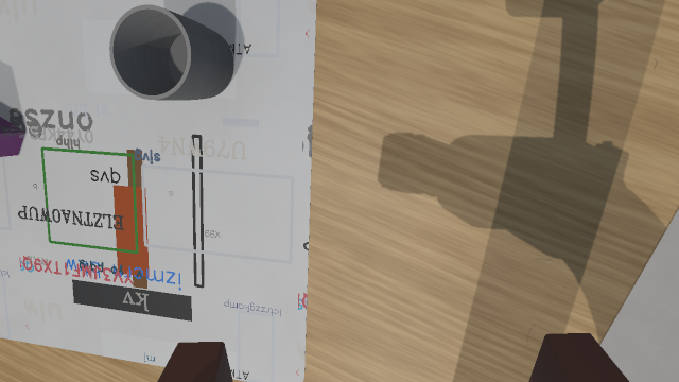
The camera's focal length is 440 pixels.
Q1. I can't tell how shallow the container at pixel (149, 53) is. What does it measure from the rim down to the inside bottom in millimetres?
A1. 47

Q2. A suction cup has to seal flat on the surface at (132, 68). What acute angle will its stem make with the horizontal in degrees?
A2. 0

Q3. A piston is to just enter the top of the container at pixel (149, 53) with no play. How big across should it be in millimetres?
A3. 43

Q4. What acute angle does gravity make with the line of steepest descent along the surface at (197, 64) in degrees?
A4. 0

